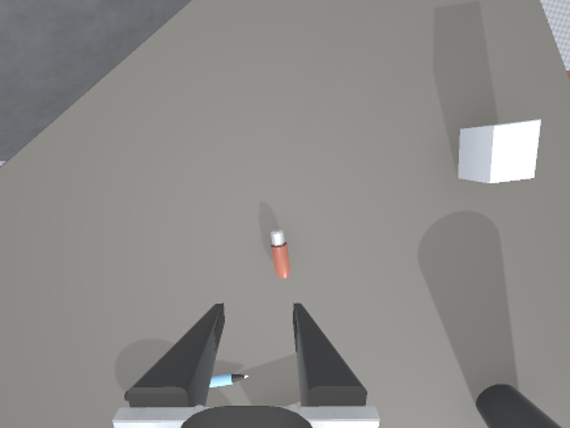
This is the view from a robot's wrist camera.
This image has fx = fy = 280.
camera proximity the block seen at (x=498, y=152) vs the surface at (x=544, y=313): the block seen at (x=498, y=152)
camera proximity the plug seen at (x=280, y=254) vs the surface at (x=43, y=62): the plug seen at (x=280, y=254)
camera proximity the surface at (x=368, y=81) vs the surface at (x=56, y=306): the surface at (x=368, y=81)
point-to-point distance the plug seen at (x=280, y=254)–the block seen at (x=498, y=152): 18.6 centimetres
